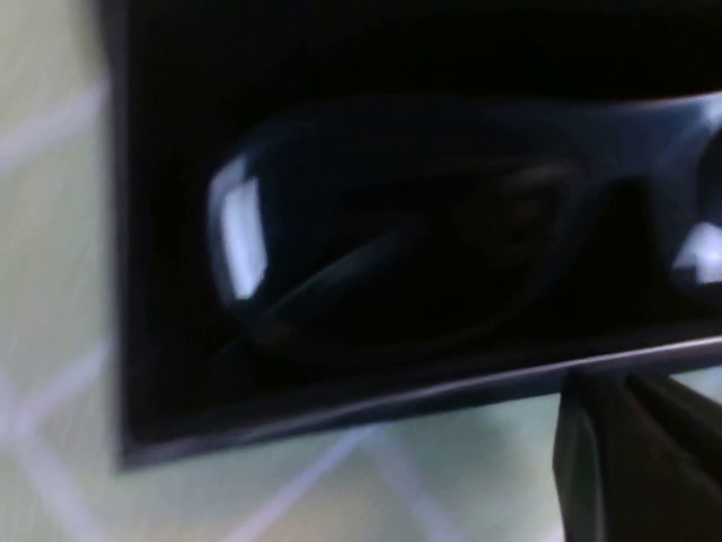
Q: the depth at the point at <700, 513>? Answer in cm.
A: 6.8
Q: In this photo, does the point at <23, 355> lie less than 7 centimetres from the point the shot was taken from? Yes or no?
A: No
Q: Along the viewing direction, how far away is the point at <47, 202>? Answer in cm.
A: 14.0
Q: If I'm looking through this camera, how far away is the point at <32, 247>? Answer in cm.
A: 13.7
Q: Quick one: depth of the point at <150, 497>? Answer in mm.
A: 131
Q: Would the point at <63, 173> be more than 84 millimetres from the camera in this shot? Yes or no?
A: Yes
